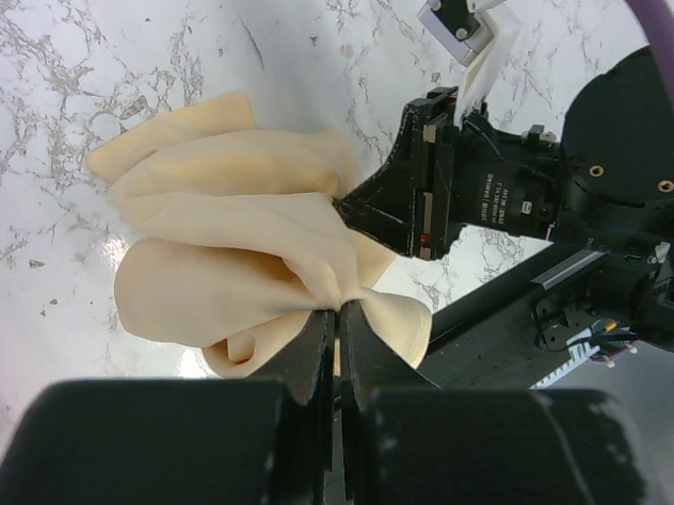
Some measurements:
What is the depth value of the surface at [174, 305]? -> 179mm
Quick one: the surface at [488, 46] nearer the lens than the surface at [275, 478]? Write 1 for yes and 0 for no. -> 0
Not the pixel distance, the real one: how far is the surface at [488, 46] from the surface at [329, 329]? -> 179mm
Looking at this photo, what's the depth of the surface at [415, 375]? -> 82mm
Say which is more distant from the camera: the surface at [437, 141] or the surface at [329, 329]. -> the surface at [437, 141]
